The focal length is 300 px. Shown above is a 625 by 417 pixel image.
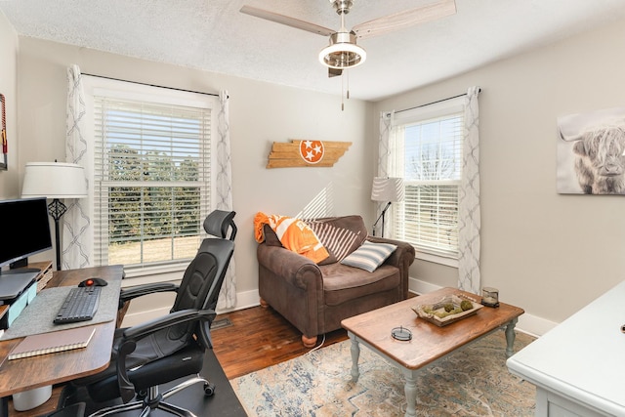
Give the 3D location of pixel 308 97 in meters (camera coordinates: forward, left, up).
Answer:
(3.64, 0.05, 1.35)

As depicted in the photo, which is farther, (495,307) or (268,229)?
(268,229)

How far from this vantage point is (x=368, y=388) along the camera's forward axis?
1.97 metres

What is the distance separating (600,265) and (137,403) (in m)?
3.30

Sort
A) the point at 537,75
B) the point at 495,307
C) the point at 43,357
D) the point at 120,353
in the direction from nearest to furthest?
the point at 43,357 → the point at 120,353 → the point at 495,307 → the point at 537,75

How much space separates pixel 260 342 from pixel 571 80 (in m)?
3.35

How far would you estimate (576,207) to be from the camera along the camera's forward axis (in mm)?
2418

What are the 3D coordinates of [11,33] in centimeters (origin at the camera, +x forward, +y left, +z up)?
(218, 219, 127)

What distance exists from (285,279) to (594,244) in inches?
97.7

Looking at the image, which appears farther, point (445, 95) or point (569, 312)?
point (445, 95)

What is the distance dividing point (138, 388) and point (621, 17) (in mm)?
3745

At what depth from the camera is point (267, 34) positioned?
231cm

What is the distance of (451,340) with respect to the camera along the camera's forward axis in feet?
5.70

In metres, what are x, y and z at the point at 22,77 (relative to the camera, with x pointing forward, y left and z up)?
(2.32, 2.25, 1.02)

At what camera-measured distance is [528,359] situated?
32.8 inches

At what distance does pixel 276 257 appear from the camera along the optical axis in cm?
281

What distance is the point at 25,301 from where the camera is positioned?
4.54ft

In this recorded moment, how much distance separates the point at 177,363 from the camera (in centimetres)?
141

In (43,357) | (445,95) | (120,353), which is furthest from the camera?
(445,95)

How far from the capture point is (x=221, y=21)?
2.13 m

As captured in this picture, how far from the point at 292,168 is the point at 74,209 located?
210 centimetres

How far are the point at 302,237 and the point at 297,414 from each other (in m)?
1.66

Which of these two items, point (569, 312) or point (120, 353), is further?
point (569, 312)
